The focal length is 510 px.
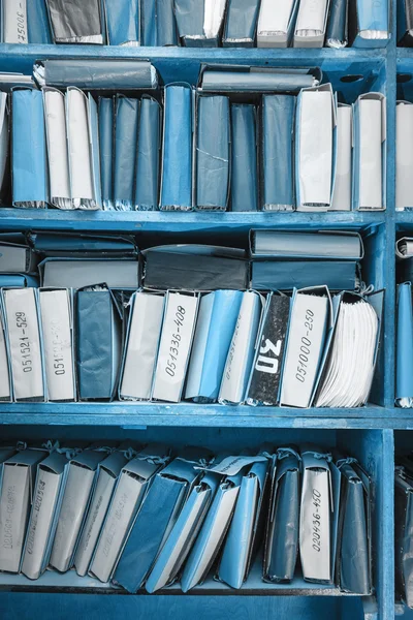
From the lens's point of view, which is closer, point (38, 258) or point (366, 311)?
point (366, 311)

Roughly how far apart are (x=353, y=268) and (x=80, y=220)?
671 mm

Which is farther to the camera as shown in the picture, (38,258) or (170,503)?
(38,258)

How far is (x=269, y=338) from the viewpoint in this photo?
3.74 feet

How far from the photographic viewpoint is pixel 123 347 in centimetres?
119

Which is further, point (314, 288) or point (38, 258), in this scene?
point (38, 258)

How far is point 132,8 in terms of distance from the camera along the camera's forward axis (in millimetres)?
1158

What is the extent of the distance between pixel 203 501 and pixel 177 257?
0.59m

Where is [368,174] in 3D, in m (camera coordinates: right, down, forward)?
(0.37, -0.31, 1.16)

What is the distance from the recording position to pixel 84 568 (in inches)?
48.6

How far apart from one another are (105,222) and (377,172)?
0.64m

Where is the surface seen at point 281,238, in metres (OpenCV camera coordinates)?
(0.18, -0.18, 1.25)

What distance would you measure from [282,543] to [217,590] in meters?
0.20

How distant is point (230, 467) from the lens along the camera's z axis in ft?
4.00

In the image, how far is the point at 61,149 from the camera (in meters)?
1.14

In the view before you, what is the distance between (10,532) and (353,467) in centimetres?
86

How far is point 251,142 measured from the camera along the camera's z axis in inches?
47.2

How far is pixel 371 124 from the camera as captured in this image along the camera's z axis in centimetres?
116

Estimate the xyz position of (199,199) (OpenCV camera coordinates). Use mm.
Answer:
(-15, -249, 1151)

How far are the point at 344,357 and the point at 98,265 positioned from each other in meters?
0.65

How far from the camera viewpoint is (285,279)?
1.27 meters
